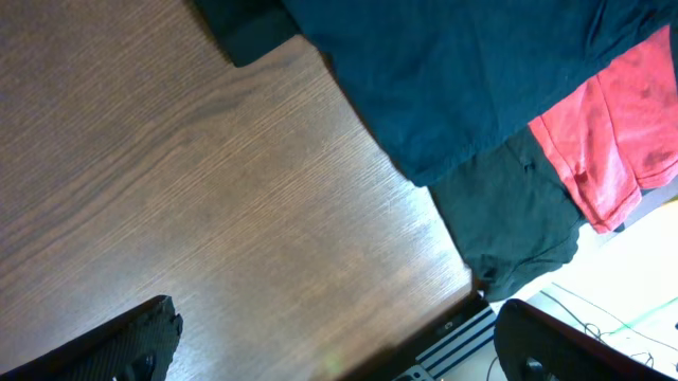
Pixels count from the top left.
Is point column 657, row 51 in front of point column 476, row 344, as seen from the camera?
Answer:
yes
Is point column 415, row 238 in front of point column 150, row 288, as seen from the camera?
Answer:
no
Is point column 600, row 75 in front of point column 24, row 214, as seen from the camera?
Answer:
no
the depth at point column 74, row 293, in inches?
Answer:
That's 11.1 in.
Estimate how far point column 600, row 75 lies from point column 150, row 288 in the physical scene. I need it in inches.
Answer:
My estimate is 17.1 in.
